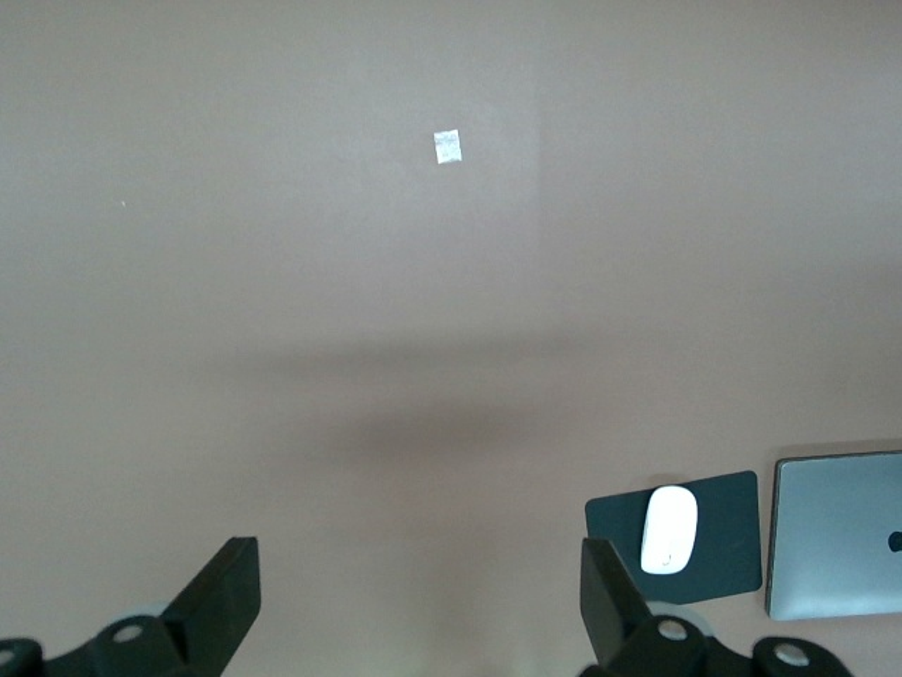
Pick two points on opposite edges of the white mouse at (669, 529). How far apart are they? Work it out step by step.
Physical size ≈ 6.0 cm
Edges: (645, 527), (695, 533)
Apparent size = √((695 - 645)² + (533 - 527)²) = 50 px
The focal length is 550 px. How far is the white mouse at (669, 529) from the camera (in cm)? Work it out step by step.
Distance from the camera = focal length · physical size / apparent size = 550 · 6.0 / 50 = 66.0 cm
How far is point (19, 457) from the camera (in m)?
0.594
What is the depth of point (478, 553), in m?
0.645
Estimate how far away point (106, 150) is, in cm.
53.3
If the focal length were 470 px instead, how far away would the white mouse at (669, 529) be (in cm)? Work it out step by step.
Distance from the camera = focal length · physical size / apparent size = 470 · 6.0 / 50 = 56.4 cm
